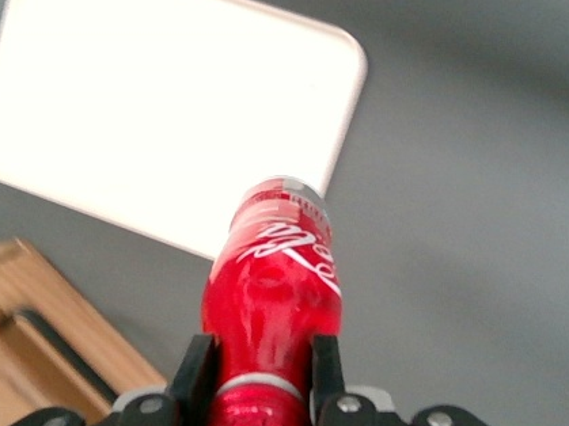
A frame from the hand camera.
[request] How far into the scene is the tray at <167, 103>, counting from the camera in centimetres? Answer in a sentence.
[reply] The tray at <167, 103> sits about 55.2 centimetres away.
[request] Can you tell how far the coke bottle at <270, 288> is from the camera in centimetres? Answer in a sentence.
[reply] It's roughly 15.8 centimetres from the lens.
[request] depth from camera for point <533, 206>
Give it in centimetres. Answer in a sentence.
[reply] It's 53.4 centimetres away.
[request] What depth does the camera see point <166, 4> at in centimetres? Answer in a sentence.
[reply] That's 53.5 centimetres.
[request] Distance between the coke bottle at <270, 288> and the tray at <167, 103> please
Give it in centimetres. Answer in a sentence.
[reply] I'd say 43.5 centimetres.
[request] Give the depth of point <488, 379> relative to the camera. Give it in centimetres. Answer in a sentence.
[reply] I'd say 56.7 centimetres.
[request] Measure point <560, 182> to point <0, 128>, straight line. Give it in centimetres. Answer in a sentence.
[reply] They're about 60.0 centimetres apart.
